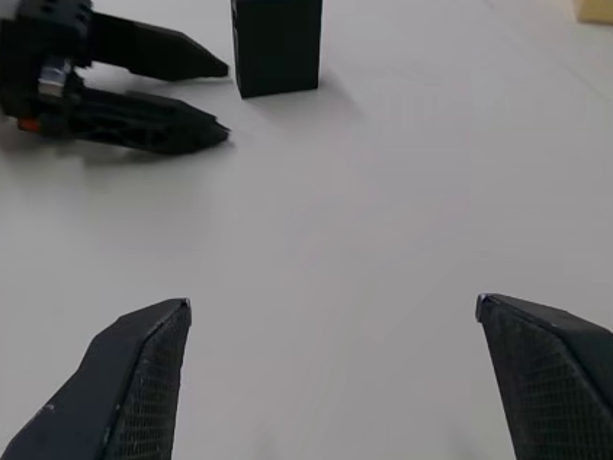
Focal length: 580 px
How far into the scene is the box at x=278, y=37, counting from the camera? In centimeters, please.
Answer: That's 31.3cm.
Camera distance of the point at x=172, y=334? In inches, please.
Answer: Its depth is about 3.5in.
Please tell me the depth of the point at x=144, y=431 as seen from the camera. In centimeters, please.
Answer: Its depth is about 6.9cm.
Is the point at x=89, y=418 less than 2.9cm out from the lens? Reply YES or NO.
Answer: NO
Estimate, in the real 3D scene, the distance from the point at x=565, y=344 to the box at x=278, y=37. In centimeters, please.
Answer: About 27.0cm.
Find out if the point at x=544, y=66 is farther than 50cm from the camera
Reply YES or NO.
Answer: NO
